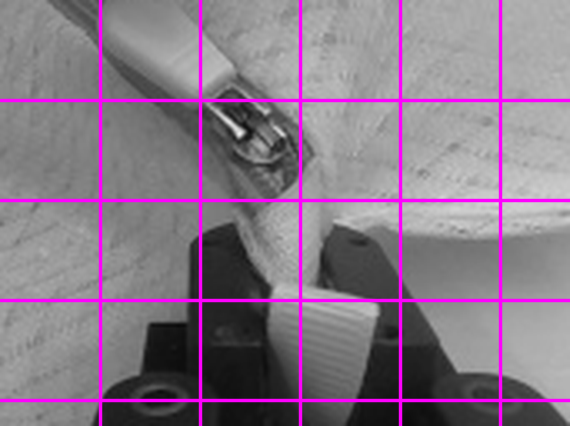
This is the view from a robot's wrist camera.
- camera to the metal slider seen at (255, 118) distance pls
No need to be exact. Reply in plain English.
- Estimated at 9 cm.
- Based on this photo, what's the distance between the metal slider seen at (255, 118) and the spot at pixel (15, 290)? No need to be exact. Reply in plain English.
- I'd say 6 cm.
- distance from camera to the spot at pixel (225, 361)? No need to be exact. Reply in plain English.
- 7 cm or so.
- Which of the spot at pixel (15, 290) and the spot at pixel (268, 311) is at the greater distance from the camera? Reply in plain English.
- The spot at pixel (15, 290) lies farther out.
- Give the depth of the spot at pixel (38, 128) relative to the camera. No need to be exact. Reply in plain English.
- Roughly 14 cm from the viewpoint.
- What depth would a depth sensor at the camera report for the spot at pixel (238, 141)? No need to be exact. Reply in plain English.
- Estimated at 9 cm.
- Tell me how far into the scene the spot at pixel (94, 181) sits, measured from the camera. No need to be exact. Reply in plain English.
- The depth is 14 cm.
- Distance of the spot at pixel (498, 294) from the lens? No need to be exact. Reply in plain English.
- Depth: 15 cm.
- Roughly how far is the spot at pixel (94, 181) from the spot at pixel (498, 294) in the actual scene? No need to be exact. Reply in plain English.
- Roughly 9 cm in a straight line.
